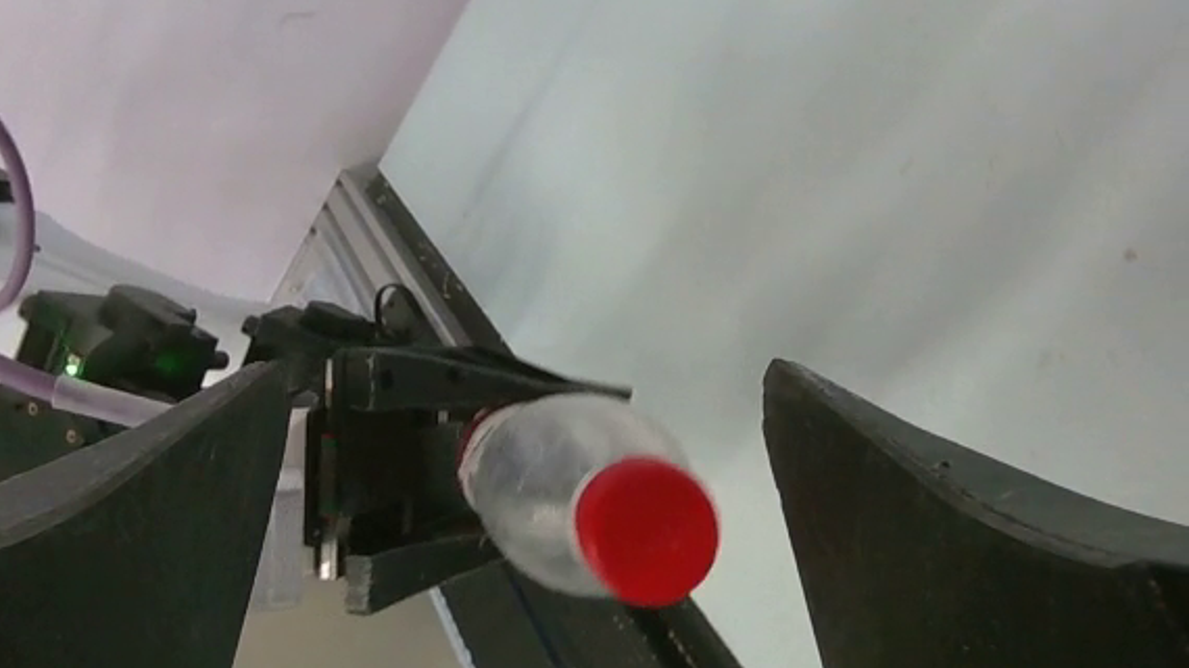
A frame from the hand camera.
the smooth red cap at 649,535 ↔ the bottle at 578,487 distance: 1.0 inches.
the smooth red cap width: 1.3 inches.
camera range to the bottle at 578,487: 8.1 inches.
